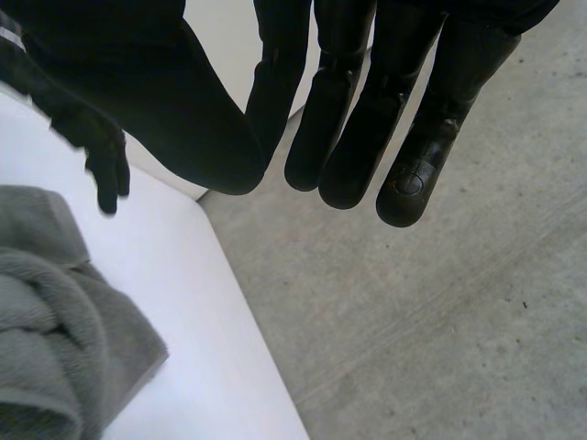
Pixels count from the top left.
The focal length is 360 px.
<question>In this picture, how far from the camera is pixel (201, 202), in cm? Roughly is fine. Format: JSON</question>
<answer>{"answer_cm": 99}</answer>
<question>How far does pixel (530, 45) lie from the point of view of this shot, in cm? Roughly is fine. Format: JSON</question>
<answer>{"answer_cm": 71}</answer>
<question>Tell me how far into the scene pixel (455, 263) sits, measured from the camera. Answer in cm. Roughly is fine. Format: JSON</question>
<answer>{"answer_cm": 62}</answer>
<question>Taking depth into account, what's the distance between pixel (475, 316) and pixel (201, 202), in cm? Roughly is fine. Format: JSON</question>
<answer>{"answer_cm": 71}</answer>
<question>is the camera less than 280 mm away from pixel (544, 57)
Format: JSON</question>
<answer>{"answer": false}</answer>
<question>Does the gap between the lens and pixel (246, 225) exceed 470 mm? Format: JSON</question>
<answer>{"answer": true}</answer>
